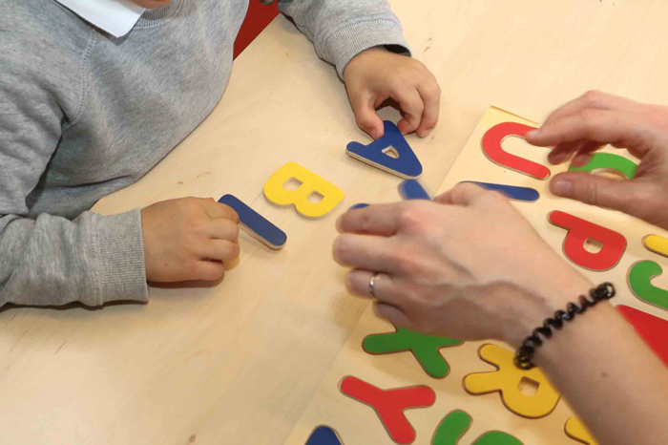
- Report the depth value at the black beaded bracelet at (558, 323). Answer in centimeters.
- 43.4cm.
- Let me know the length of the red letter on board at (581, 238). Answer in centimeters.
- 5.3cm.
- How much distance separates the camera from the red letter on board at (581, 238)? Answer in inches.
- 22.2in.
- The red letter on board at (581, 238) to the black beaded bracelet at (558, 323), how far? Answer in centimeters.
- 14.5cm.
